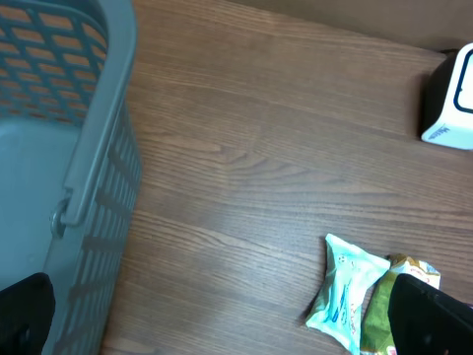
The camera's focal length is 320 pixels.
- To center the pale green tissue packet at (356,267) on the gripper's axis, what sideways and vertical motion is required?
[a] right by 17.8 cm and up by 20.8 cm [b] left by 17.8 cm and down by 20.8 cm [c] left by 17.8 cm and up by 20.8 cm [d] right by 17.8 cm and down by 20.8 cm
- d
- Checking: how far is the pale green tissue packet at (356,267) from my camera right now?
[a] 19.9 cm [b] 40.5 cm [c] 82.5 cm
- b
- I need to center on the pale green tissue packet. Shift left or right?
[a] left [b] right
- b
